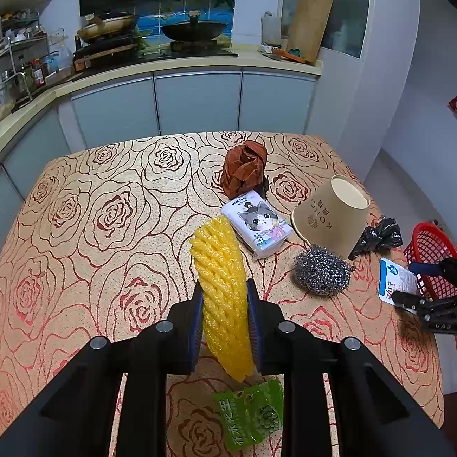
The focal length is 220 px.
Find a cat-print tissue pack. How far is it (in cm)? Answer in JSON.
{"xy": [255, 221], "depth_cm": 23.5}
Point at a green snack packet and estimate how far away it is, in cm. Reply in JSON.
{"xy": [251, 413], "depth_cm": 13.0}
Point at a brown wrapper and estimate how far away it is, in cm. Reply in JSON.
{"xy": [245, 161], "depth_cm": 23.7}
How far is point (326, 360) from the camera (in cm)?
6.1
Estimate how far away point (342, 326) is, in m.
0.191
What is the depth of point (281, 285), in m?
0.221
